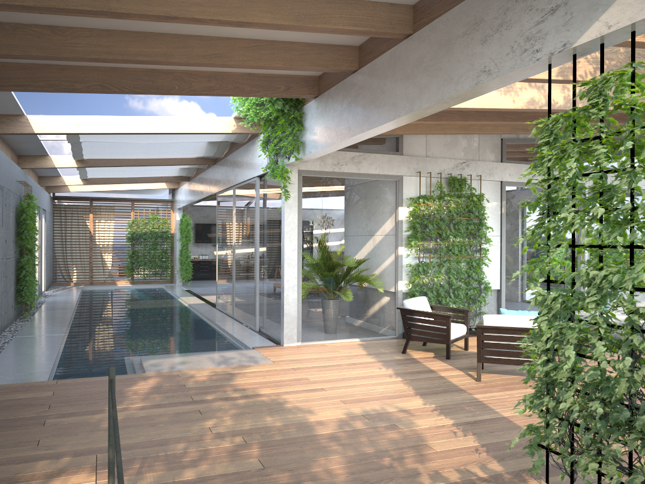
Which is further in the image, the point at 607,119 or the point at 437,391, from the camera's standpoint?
the point at 437,391

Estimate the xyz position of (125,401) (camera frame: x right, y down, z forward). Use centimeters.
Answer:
(-193, 155, 545)

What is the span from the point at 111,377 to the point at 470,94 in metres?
3.21

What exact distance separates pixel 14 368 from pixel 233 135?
5.35 meters

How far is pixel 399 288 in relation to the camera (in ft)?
29.8

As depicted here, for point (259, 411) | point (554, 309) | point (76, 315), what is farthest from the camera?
point (76, 315)

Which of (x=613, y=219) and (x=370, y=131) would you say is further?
(x=370, y=131)

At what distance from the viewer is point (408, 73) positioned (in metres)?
4.99

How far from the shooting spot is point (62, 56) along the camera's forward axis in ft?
16.2

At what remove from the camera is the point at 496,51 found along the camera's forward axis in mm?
3884

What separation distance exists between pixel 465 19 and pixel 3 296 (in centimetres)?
882

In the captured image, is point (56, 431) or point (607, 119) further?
point (56, 431)

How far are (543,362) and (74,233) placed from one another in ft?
62.7

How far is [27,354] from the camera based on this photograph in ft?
25.3

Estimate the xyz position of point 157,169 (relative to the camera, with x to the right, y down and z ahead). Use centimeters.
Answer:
(-459, -203, 1557)

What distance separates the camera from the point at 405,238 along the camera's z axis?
916 centimetres

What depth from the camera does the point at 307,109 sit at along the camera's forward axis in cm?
744

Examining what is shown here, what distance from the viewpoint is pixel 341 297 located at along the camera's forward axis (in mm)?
8756

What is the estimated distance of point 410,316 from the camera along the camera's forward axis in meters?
7.83

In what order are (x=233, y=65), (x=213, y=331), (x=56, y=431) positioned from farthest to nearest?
(x=213, y=331)
(x=233, y=65)
(x=56, y=431)

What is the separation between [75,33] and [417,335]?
5.50m

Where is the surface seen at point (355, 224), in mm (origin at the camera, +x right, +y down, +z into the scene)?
(523, -284, 8839)

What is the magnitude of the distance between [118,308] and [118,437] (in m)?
12.3
